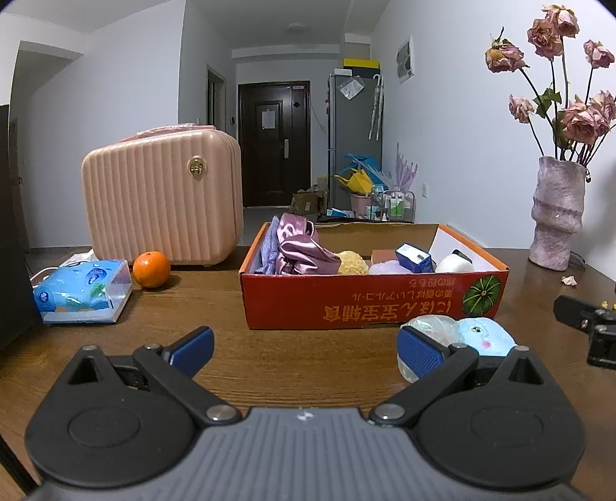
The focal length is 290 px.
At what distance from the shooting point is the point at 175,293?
39.8 cm

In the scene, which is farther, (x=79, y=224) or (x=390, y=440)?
(x=79, y=224)

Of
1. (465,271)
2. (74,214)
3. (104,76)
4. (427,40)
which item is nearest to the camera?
(465,271)

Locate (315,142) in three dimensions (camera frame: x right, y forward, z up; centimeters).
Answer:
(13.4, 443.9, 187.4)

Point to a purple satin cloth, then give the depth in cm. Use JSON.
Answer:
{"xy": [300, 250], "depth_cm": 31.3}

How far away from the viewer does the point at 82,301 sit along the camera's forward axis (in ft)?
0.927

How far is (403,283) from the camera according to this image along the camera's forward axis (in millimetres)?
296

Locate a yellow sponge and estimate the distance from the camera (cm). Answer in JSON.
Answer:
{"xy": [353, 264], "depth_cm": 38.2}

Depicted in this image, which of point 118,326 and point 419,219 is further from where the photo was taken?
point 419,219

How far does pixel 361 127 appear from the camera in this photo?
2736mm

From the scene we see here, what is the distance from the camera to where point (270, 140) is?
440.9 cm

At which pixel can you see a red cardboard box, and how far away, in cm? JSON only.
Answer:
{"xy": [345, 305], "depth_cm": 30.6}

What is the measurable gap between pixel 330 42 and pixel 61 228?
14.831ft

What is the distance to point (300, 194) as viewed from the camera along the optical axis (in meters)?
4.181

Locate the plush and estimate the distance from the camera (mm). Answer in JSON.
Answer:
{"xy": [486, 337], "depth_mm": 230}

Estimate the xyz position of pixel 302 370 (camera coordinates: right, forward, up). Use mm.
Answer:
(-4, 259, -106)

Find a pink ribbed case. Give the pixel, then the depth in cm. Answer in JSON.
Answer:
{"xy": [161, 197], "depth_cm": 42.5}

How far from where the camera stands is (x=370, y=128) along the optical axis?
2737 mm

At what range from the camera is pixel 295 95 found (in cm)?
414.3

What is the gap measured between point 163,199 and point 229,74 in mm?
4279

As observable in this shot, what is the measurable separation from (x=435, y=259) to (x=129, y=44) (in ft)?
10.826

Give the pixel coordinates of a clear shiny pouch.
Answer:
[431, 328]

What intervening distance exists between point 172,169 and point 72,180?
321.4 cm
